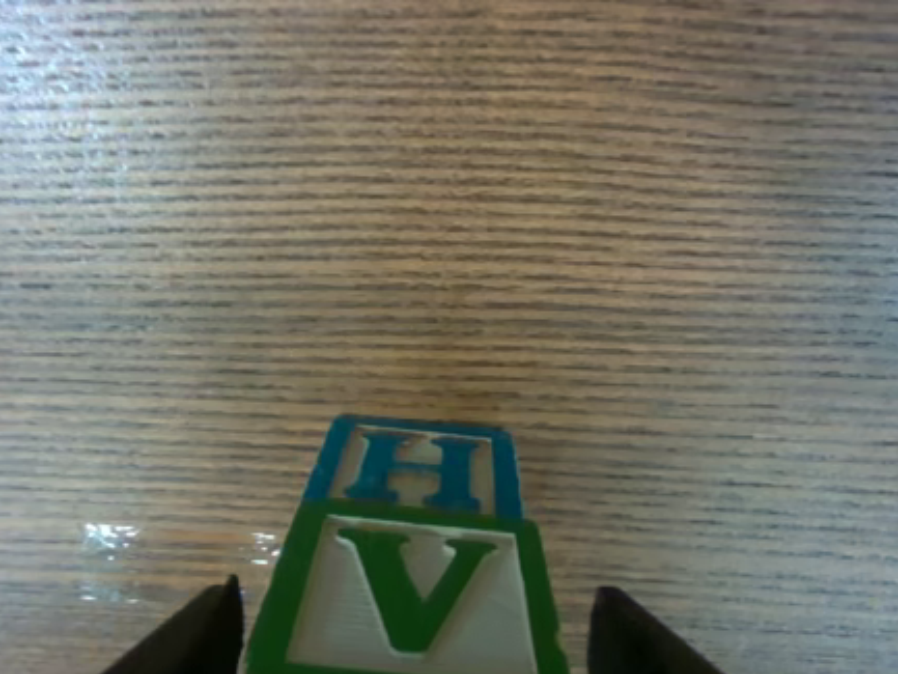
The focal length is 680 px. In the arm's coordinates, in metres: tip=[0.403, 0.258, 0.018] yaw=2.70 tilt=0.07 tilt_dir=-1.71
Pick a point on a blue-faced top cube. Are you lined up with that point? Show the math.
Blue-faced top cube: at (405, 463)
Spot straight below the gripper: (418, 511)
Gap right in the image: about -0.001 m
Gap up in the image: about 0.022 m
Image right, in the arm's axes = (cos(yaw), sin(yaw)) = (cos(2.70), sin(2.70)) = (-0.904, 0.427)
Image up, in the arm's axes = (-sin(yaw), cos(yaw)) = (-0.427, -0.904)
Move = gap right * image right + gap up * image up = -0.001 * (-0.904, 0.427) + 0.022 * (-0.427, -0.904) = (-0.008, -0.020) m
Target = tip + move = (0.403, 0.258) + (-0.008, -0.020) = (0.395, 0.238) m
Distance to move = sqrt((-0.008)^2 + (-0.020)^2) = 0.022 m
Lined up (within 0.02 m)? 0.022 >= 0.02, so no
